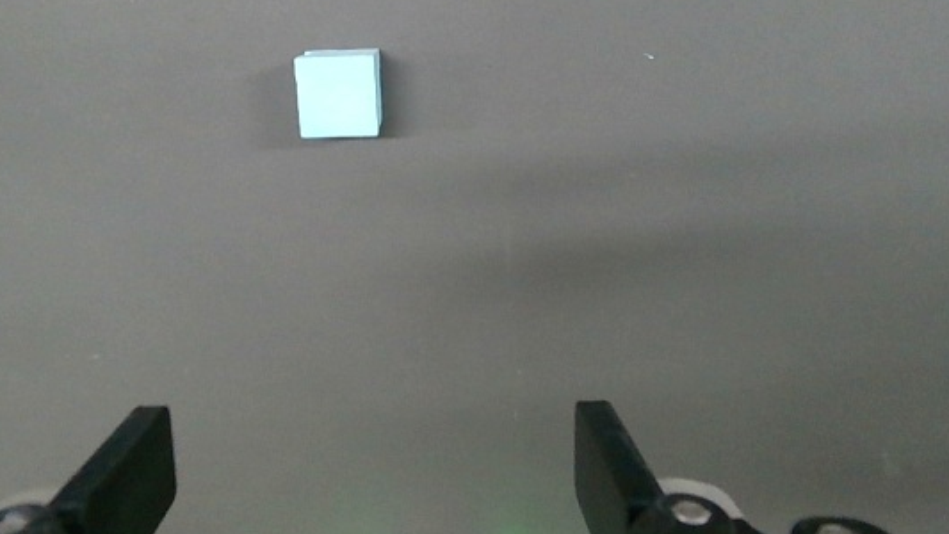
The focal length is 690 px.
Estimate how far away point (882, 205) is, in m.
0.59
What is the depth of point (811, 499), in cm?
66.3
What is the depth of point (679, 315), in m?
0.61
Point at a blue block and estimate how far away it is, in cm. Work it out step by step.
Pixel: (337, 80)
Edges: (336, 51), (340, 136)
Size in pixels = √((340 - 336)² + (136 - 51)²) = 85 px
Physical size ≈ 6.2 cm
Depth = focal length · physical size / size in pixels = 690 · 6.2 / 85 = 50.3 cm
